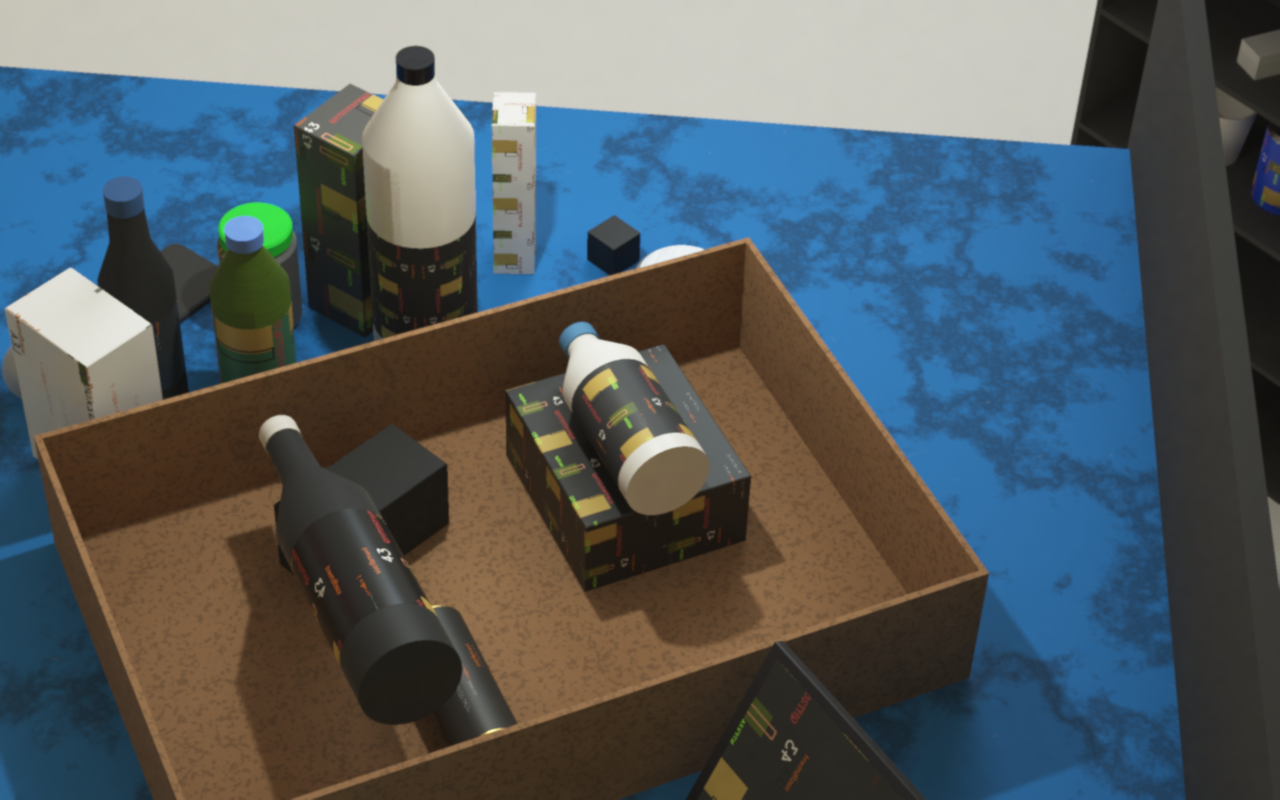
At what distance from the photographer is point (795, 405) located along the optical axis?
2127 millimetres

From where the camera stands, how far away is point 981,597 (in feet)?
6.22

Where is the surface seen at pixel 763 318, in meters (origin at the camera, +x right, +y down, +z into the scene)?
(0.102, -0.067, 2.140)

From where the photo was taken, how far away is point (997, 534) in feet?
6.79

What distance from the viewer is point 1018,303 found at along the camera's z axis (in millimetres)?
2265

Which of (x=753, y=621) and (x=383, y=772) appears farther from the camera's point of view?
(x=753, y=621)

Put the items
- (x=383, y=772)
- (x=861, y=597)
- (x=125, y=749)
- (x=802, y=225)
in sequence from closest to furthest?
(x=383, y=772)
(x=125, y=749)
(x=861, y=597)
(x=802, y=225)

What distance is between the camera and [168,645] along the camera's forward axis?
195.8cm

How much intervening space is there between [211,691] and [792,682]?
1.520 feet

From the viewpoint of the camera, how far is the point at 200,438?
2.02m

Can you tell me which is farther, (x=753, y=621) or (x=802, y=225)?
(x=802, y=225)

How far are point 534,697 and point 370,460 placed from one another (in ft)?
0.76

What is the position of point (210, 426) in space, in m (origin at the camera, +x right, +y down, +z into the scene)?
(-0.334, 0.021, 2.012)

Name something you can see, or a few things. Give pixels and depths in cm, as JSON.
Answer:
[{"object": "bottle", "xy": [631, 423], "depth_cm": 194.0}, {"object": "block", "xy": [613, 246], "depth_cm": 225.2}]

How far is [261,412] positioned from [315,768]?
30.2 centimetres

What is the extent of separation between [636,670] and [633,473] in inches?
6.06

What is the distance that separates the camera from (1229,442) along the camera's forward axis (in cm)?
182.7

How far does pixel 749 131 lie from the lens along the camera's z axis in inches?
95.42
